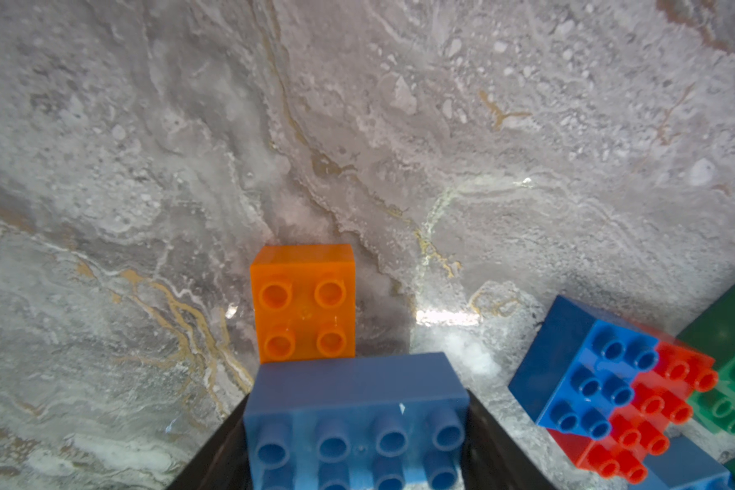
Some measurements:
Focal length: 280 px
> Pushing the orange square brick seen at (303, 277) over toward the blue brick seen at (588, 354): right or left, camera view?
right
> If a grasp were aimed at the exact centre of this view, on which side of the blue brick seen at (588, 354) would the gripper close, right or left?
left
